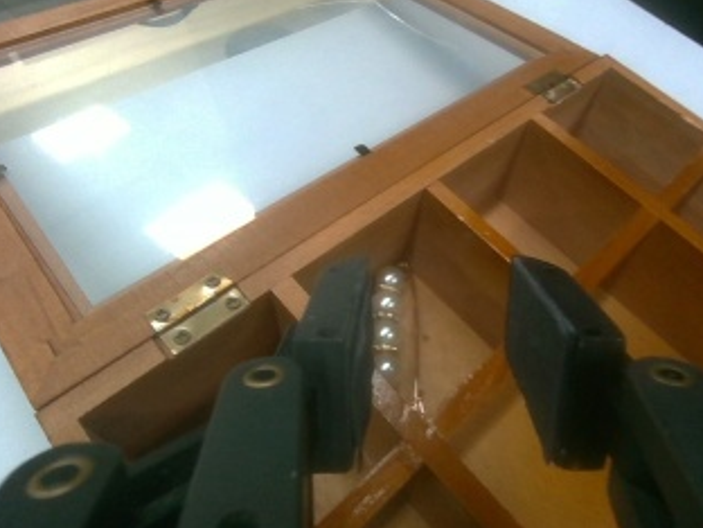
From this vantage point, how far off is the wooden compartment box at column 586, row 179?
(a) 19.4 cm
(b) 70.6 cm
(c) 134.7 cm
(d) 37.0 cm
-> (a)
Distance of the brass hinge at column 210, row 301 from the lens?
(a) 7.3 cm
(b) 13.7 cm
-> (b)
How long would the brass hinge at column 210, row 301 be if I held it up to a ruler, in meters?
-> 0.023 m
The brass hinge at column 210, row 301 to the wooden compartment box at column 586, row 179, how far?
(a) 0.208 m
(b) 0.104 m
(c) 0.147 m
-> (c)
